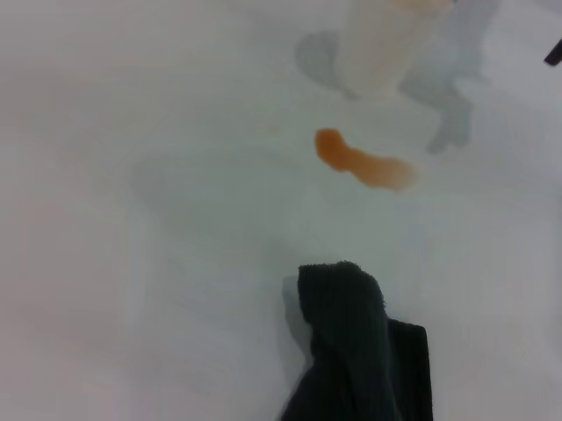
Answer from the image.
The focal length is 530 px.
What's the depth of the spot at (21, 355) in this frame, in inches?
~9.7 inches
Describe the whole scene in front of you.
The view is blurry and mostly filled by a plain, pale surface. An orange mark lies below a whitish, cup-like object that is cut off by the top edge, with grey patches beside it. A dark, cloth-like item comes in from the bottom edge, and a small black item shows at the top right.
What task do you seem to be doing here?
Probably wiping up a spill
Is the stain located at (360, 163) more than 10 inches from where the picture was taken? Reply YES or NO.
YES
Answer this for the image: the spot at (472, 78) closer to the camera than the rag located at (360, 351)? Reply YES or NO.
NO
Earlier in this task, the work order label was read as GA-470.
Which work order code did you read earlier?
The work order code was GA-470.
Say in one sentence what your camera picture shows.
A pale surface with an orange mark on it, a dark cloth-like item at the bottom and a whitish cup-like object at the top.
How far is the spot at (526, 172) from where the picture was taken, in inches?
~15.6 inches
